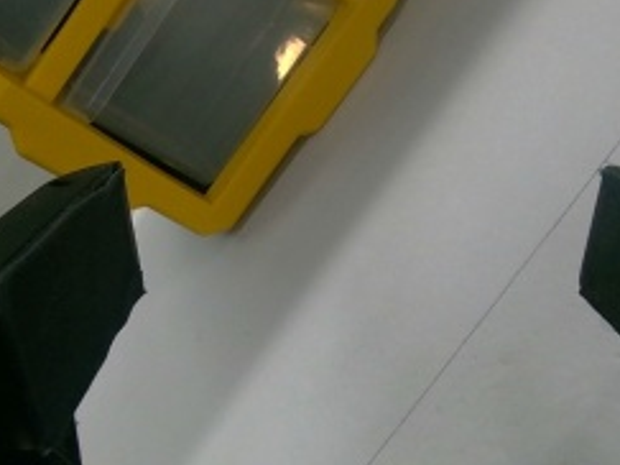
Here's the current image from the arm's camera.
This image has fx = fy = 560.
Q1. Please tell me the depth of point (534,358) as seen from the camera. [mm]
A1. 149 millimetres

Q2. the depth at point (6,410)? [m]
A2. 0.072 metres

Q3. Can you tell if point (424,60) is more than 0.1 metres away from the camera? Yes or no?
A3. Yes

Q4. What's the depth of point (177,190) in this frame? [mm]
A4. 262 millimetres

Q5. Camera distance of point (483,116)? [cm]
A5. 20.8 centimetres

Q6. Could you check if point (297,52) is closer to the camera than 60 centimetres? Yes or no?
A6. Yes

